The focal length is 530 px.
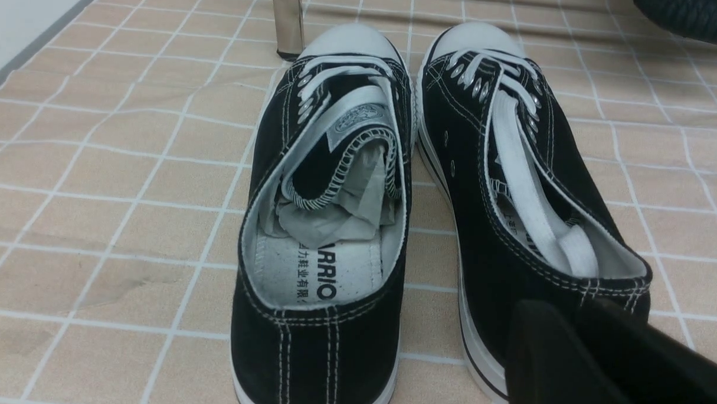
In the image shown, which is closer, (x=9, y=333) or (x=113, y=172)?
(x=9, y=333)

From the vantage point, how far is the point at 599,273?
0.209 meters

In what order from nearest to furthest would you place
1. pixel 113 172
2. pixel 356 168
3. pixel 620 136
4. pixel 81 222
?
pixel 356 168, pixel 81 222, pixel 113 172, pixel 620 136

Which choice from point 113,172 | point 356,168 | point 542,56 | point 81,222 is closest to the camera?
point 356,168

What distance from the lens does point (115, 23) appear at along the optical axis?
0.450 meters

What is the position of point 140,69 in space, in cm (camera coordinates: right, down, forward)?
(-16.2, -9.9, 40.0)

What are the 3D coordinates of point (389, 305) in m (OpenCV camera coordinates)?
(0.010, 0.034, 0.178)

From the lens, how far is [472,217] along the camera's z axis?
23.1 centimetres

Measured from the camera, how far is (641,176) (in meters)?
0.336

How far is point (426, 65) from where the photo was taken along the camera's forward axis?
13.86 inches

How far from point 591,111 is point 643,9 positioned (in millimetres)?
73

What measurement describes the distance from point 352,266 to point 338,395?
7.5 cm

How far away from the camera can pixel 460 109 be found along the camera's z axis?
0.889 ft

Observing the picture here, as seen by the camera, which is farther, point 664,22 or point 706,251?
point 664,22

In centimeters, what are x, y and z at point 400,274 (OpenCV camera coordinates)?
(1.5, 2.6, 18.9)

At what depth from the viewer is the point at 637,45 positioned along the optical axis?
1.518 ft

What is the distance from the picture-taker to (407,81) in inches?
13.24

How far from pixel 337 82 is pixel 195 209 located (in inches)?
4.28

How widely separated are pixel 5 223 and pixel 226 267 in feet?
0.406

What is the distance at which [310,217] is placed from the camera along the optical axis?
23.9cm

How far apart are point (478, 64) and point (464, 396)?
0.557ft

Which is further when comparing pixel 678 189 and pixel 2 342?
pixel 678 189

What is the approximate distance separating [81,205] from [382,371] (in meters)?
0.201
